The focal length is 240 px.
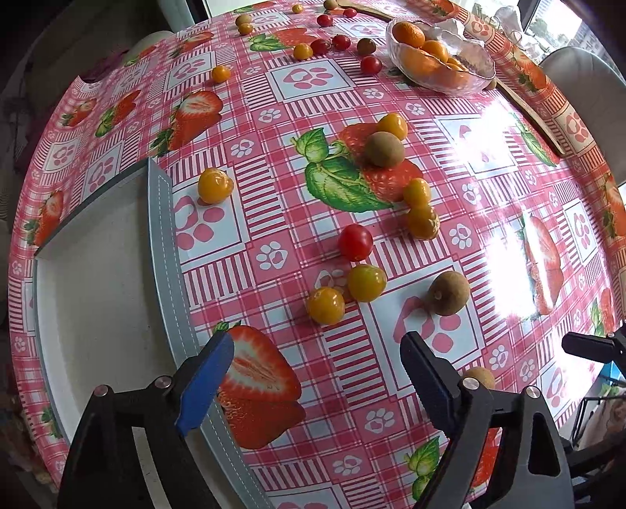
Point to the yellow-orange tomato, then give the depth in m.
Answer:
(326, 305), 0.127 m

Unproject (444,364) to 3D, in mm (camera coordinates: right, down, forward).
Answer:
(47, 36, 74)

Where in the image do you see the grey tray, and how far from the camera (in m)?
[164,235], 0.136 m

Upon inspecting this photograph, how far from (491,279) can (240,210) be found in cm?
18.5

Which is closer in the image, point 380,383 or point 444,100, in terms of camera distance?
point 380,383

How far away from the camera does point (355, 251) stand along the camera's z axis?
5.24 inches

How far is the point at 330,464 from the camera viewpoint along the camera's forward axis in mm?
121

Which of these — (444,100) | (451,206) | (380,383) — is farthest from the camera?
(444,100)

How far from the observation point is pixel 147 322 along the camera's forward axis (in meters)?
0.14

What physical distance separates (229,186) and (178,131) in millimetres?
109

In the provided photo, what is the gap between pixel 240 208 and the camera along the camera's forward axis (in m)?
0.16

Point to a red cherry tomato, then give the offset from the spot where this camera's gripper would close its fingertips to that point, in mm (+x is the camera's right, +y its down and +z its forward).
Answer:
[355,242], offset (22, -49, 1)

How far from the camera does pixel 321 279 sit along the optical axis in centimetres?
14.6

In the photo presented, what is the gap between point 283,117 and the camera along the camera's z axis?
0.17 metres

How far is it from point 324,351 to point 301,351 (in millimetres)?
14

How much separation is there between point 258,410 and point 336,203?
0.473ft

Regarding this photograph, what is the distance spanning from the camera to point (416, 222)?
13.5 centimetres

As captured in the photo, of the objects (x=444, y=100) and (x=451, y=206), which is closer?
(x=451, y=206)

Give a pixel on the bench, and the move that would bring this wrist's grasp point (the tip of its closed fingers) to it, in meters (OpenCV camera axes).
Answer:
(391,98), offset (0.071, -0.191, 0.045)

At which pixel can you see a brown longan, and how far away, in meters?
(448,293), 0.120 meters

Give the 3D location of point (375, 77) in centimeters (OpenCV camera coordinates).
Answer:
(6.1, -19.2, 18.4)

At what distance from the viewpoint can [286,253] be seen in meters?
0.15
